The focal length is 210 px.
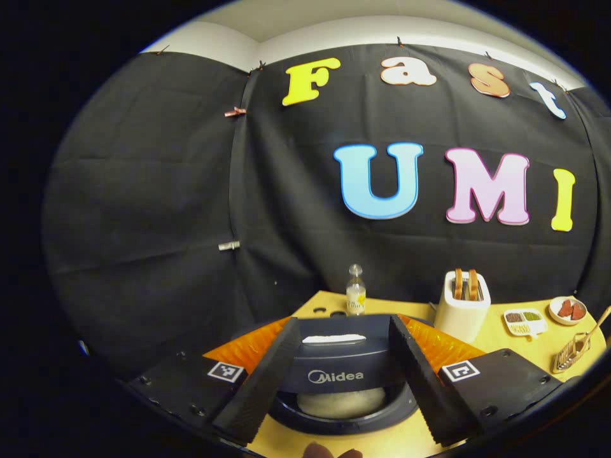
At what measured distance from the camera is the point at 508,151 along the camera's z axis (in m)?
0.420

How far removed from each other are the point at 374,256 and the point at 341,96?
796mm

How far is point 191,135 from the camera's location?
28.30 inches

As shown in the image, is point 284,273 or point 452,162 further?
point 284,273

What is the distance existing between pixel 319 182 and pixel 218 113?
0.681 m

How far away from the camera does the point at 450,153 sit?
1.805 ft

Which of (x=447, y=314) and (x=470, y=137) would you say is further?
(x=470, y=137)

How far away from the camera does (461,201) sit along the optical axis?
0.565 metres

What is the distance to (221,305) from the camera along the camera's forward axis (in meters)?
0.846

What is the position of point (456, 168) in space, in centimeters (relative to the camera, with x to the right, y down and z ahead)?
(51.2, -25.3, 55.2)

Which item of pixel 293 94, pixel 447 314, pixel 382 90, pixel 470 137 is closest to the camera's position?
pixel 447 314

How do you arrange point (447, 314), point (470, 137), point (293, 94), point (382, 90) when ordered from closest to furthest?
point (447, 314) → point (470, 137) → point (382, 90) → point (293, 94)

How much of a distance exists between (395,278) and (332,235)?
1.053ft

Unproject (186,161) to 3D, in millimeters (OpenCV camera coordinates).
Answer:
(-523, -317, 723)

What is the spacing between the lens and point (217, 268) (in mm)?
858

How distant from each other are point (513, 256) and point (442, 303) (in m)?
0.456

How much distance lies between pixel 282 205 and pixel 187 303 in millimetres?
642

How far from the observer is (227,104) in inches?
33.16

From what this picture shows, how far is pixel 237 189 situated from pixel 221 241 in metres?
0.282

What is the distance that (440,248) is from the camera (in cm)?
63.4

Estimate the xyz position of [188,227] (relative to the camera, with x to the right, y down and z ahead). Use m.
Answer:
(-0.489, -0.010, 0.755)

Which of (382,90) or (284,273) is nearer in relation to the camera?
(382,90)

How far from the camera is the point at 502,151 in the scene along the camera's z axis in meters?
0.435
